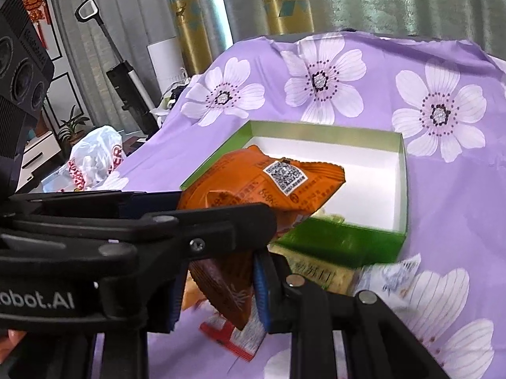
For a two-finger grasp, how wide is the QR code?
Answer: 0.015 metres
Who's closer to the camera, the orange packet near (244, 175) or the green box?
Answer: The orange packet
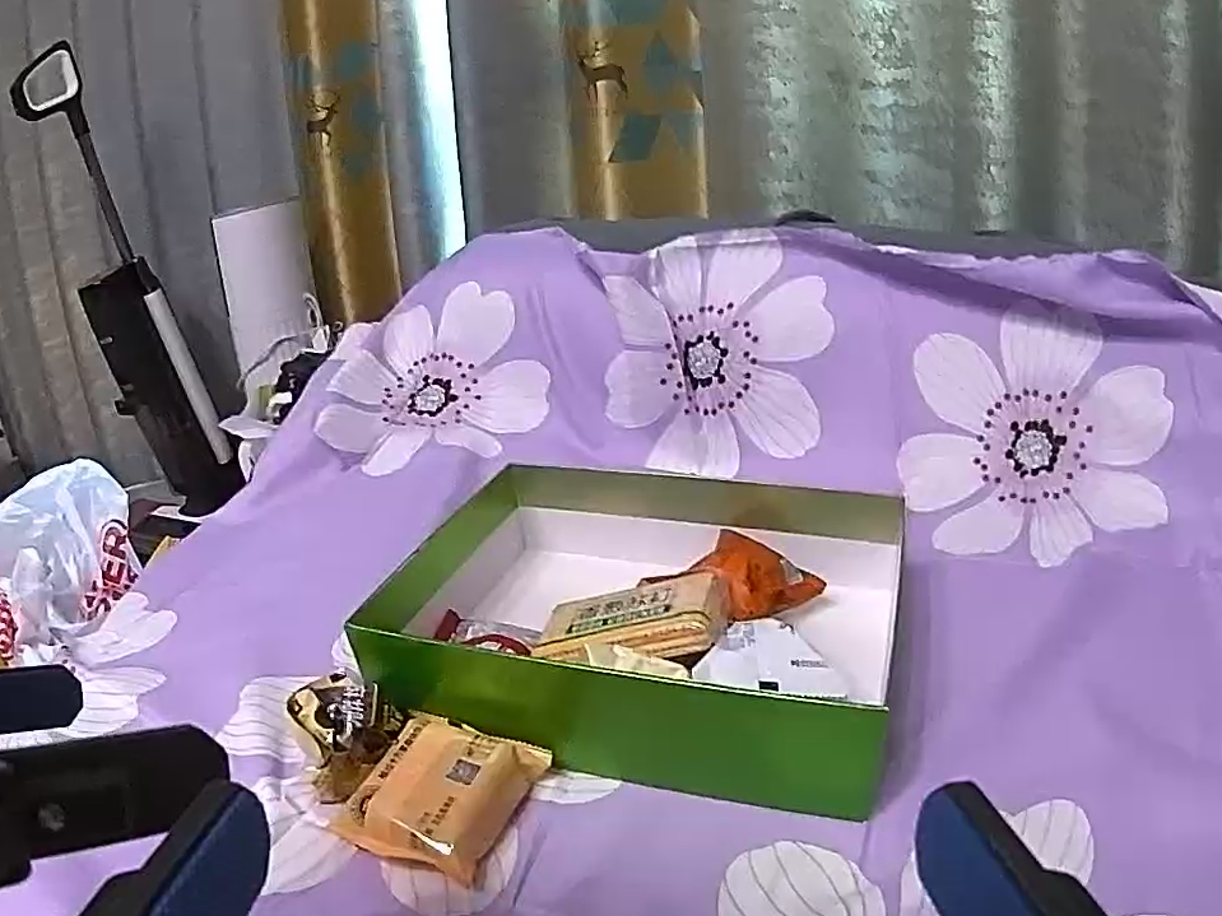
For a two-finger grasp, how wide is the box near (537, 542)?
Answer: 0.300 metres
